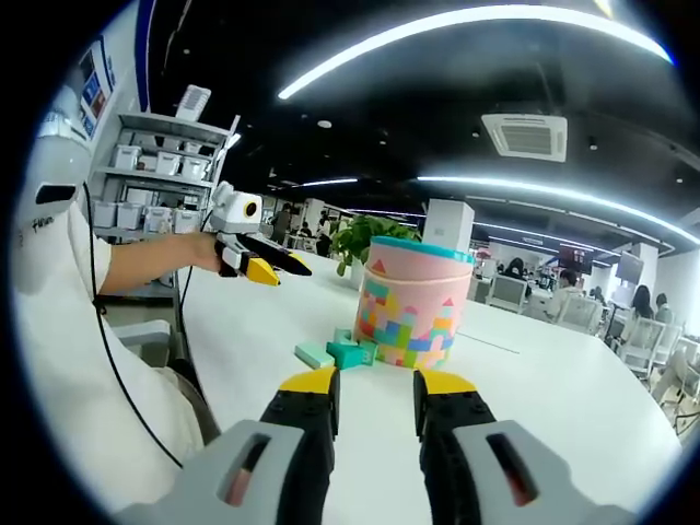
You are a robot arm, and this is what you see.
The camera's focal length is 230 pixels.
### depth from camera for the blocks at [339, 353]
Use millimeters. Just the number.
319

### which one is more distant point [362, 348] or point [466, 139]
point [466, 139]

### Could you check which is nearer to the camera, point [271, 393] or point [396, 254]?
point [271, 393]

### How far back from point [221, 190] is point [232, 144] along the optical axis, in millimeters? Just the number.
3560

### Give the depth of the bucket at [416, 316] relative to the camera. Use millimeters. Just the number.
344

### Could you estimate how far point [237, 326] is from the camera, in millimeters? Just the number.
365

